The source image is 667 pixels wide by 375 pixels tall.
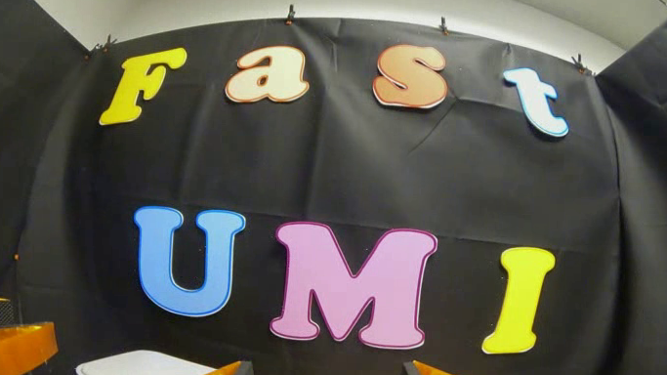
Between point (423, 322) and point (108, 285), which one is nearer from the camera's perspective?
point (423, 322)

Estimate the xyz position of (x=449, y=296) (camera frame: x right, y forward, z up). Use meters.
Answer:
(0.259, 0.607, -0.261)

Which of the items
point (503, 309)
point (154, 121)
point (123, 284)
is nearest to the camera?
point (503, 309)

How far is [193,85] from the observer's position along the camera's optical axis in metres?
0.79

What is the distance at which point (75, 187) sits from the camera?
0.74 metres

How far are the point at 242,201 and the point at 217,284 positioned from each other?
0.23 metres

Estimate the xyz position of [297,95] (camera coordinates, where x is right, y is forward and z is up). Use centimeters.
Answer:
(-8.9, 76.1, 27.0)

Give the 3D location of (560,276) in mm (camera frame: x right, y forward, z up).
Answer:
(566, 587, -221)

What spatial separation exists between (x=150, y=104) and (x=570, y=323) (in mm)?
1362

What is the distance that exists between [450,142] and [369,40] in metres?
0.41

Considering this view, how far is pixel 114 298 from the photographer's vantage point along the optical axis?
2.192ft

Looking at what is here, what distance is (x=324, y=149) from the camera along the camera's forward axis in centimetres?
71.2

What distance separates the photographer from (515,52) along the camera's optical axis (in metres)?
0.77

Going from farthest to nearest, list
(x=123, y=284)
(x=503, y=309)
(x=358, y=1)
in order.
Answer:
(x=358, y=1) > (x=123, y=284) > (x=503, y=309)

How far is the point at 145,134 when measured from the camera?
76.0 cm

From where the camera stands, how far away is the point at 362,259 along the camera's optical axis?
25.29 inches

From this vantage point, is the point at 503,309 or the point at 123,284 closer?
the point at 503,309

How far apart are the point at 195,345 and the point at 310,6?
4.095 feet

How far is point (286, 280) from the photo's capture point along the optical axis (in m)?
0.65

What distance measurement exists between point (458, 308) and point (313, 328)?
13.01 inches

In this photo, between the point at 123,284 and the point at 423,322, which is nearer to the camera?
the point at 423,322

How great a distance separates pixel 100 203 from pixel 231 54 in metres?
0.63

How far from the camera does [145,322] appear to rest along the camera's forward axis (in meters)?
0.66
